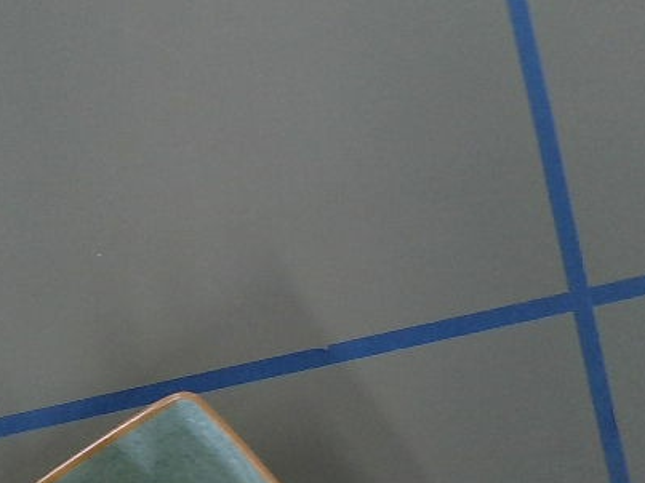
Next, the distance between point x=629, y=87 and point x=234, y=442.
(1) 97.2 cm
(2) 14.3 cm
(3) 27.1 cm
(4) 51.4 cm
(3)
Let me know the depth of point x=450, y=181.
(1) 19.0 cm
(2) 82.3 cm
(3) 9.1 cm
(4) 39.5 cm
(4)
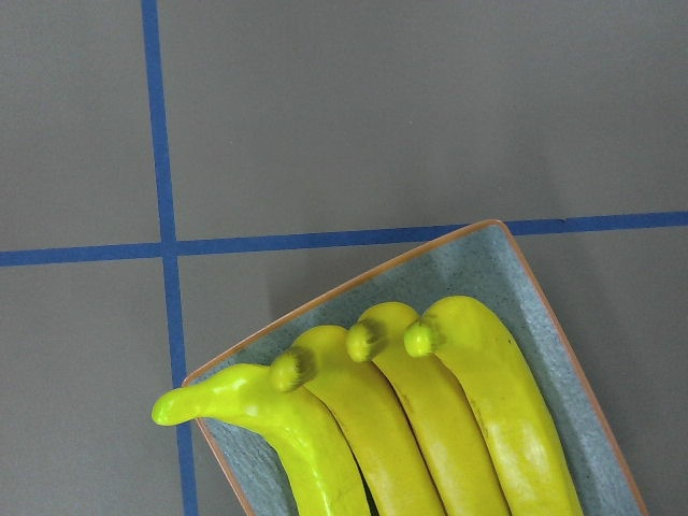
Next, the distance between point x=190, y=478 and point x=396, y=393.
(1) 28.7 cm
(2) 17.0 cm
(2)
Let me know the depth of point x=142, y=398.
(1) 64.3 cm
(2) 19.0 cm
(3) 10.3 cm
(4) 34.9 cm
(4)
